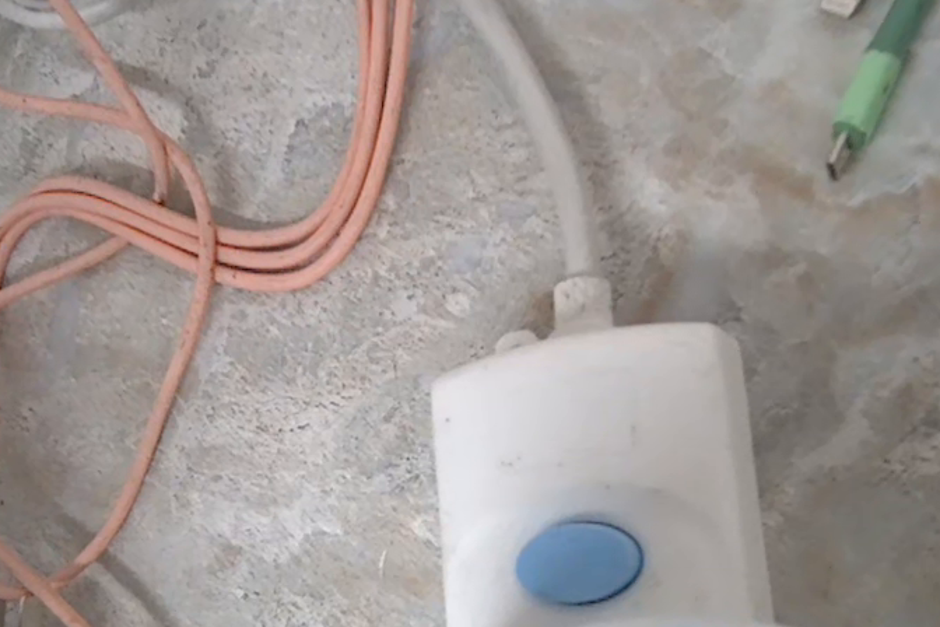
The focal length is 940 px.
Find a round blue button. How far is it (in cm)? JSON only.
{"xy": [584, 561], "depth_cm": 15.2}
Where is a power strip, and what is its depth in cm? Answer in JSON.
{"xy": [593, 427], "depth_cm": 15.4}
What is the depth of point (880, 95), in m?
0.163
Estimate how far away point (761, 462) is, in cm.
17.0
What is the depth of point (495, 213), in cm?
19.9
